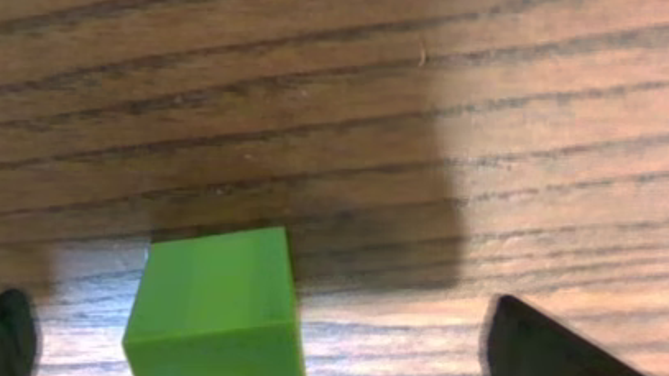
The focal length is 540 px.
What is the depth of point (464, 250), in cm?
10.9
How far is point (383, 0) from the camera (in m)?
0.09
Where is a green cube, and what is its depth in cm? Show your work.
Position in the image: (214, 353)
Edge pixels: (126, 353), (297, 332)
Size in the image = sqrt((297 - 126)**2 + (353 - 332)**2) = 172 px
Physical size ~ 2.6 cm
Depth = focal length * physical size / size in the image = 540 * 2.6 / 172 = 8.2 cm
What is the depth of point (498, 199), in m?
0.10
